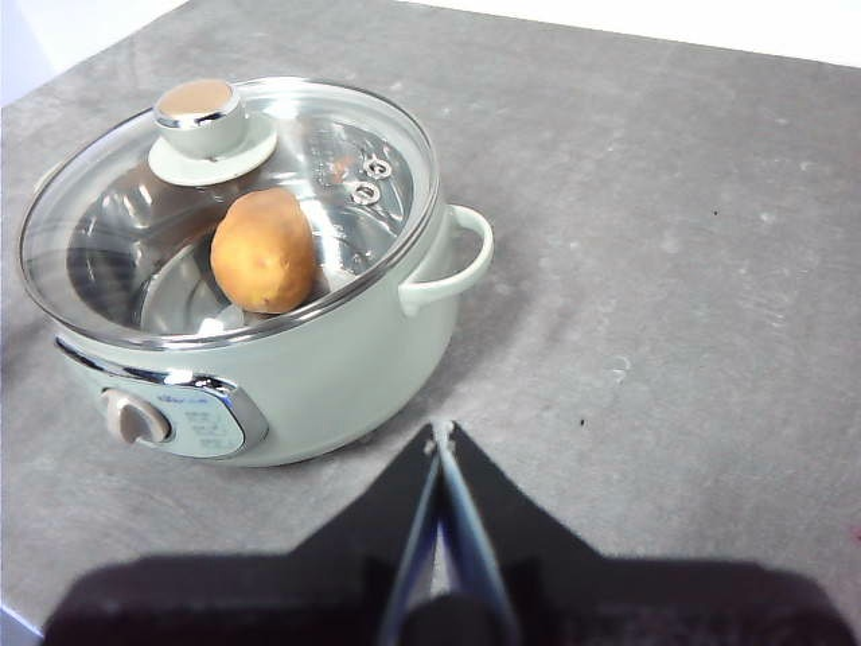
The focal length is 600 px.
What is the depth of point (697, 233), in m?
0.492
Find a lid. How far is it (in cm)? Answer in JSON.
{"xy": [115, 238], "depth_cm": 39.9}
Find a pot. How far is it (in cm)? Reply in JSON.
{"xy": [198, 377], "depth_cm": 29.5}
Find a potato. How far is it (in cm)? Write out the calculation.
Pixel: (261, 256)
Edge pixels: (212, 262), (312, 244)
Size in the image = sqrt((312 - 212)^2 + (262 - 244)^2) = 102 px
Actual size: about 6.3 cm
Depth = focal length * actual size / size in the image = 600 * 6.3 / 102 = 37.1 cm
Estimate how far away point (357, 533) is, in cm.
8.4
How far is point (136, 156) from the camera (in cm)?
40.0
